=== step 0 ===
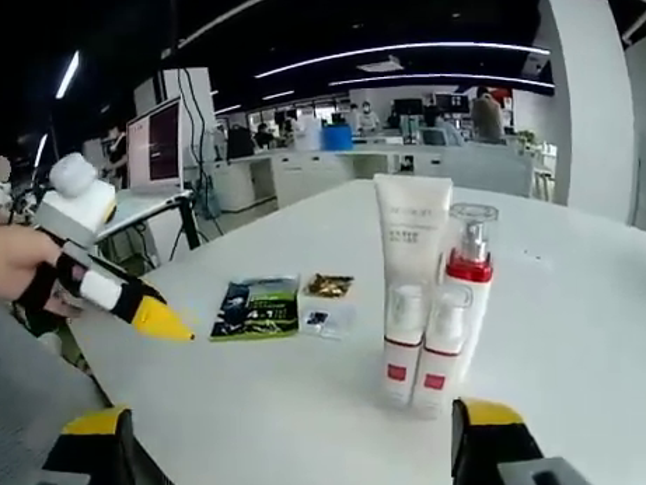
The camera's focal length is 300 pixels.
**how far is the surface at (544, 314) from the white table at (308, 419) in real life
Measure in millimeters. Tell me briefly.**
Looks like 339 mm.

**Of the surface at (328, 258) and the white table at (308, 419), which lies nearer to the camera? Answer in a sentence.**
It looks like the white table at (308, 419) is nearer.

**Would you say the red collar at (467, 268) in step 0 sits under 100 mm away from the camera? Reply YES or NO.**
NO

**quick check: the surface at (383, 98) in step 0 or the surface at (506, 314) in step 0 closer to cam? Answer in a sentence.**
The surface at (506, 314) in step 0 sits closer.

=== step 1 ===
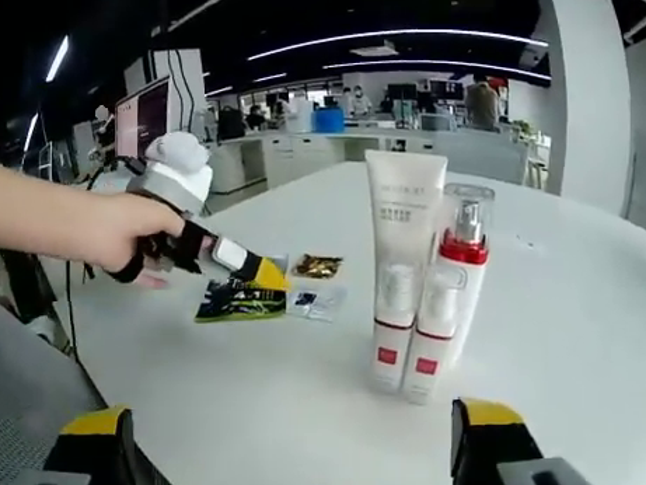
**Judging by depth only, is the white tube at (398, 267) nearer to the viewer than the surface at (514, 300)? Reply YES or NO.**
YES

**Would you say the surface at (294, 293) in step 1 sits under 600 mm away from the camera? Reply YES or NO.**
YES

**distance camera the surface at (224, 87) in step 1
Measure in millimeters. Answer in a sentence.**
Its depth is about 5003 mm.

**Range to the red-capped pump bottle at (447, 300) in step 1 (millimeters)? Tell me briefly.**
171 mm or so.

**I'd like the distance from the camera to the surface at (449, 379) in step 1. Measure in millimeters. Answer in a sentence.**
The depth is 235 mm.

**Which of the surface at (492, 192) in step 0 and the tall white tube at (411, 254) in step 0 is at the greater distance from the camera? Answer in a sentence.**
The surface at (492, 192) in step 0 is further away.

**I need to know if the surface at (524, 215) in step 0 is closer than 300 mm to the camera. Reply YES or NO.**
NO

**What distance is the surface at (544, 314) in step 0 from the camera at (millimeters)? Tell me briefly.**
Around 314 mm.

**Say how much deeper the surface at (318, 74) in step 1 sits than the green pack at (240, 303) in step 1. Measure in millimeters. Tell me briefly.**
Around 4694 mm deeper.

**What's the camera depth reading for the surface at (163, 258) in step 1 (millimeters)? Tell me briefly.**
Estimated at 264 mm.

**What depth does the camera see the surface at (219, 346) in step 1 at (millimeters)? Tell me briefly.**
Roughly 289 mm from the viewpoint.

